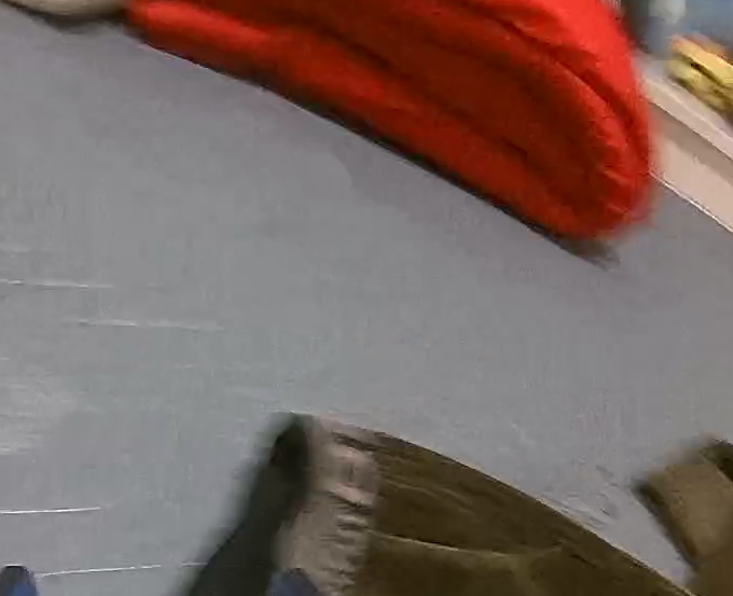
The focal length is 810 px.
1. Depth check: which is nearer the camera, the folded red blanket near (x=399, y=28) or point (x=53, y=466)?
point (x=53, y=466)
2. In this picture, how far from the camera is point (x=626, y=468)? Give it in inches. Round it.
22 in
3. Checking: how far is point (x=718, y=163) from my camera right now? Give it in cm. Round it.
134 cm
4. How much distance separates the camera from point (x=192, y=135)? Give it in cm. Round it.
65 cm
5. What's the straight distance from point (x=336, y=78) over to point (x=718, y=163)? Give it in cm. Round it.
86 cm
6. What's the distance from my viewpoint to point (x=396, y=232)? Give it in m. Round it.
0.68 m
